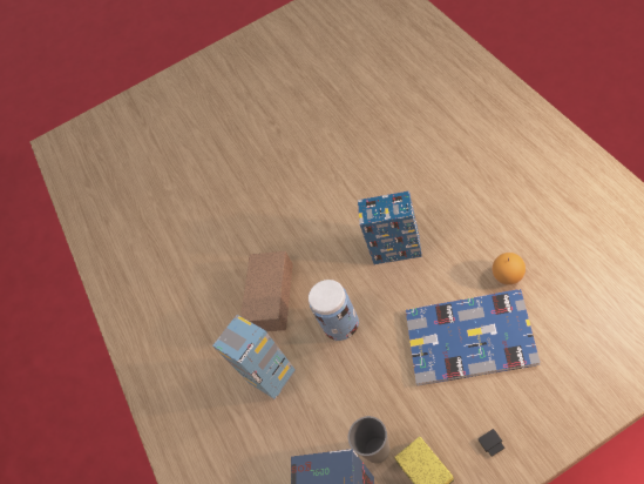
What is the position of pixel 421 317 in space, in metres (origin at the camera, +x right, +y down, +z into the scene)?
(0.196, 0.149, 1.231)

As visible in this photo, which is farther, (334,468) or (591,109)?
(591,109)

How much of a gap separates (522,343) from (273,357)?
18.21 inches

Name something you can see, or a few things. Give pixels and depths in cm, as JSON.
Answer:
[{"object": "book", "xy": [470, 337], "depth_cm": 118.1}, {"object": "box", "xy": [255, 356], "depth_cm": 111.3}, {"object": "cup", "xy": [370, 438], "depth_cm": 112.9}]

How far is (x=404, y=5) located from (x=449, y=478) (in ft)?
4.270

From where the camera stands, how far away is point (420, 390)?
3.819 ft

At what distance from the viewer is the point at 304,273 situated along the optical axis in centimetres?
137.7

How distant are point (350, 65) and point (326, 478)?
3.706 feet

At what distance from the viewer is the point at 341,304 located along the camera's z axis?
117.3 cm

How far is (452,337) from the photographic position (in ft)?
3.909

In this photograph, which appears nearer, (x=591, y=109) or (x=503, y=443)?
(x=503, y=443)

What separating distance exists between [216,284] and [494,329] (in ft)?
2.014

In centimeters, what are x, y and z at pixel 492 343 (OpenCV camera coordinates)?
(32.0, 19.1, 116.4)

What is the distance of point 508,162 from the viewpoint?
1401mm

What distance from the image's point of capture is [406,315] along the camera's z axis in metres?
1.243

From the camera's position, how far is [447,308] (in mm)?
1228

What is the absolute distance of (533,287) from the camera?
121.9cm
